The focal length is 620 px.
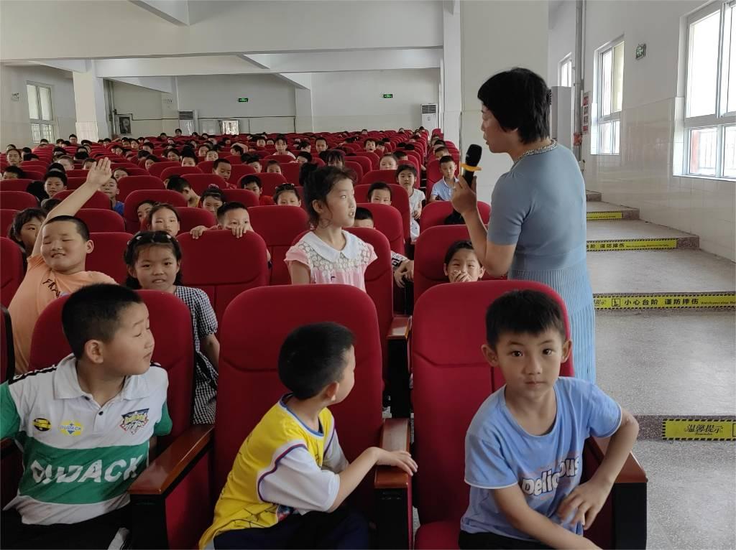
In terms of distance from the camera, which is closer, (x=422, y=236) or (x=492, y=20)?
(x=422, y=236)

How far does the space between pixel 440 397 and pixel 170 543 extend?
2.41ft

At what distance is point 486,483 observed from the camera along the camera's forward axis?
1.25 m

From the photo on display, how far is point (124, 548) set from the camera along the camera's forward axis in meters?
1.40

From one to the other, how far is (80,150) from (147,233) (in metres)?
9.50

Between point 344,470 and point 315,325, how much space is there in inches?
13.2

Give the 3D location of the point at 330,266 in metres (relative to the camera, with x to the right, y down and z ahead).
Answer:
(-0.14, -0.03, 2.33)

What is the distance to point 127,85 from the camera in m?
22.6

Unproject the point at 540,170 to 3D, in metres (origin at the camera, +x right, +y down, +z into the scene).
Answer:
(0.45, -0.27, 1.62)

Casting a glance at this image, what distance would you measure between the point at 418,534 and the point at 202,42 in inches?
521

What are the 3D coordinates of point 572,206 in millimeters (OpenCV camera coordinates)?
(547, -184, 1646)

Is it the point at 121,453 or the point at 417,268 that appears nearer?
the point at 121,453

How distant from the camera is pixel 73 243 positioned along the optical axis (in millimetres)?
2234

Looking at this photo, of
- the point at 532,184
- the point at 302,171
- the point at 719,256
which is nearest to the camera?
the point at 532,184

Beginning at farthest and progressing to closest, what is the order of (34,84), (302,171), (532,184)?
(34,84), (302,171), (532,184)

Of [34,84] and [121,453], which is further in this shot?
[34,84]

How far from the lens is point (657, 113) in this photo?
6562mm

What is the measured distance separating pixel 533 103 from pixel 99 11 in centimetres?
1384

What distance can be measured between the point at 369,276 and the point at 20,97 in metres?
17.9

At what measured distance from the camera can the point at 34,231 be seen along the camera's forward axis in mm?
3229

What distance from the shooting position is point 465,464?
1.43 m

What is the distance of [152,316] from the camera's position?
1.71 m

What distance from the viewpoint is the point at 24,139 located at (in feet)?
56.2
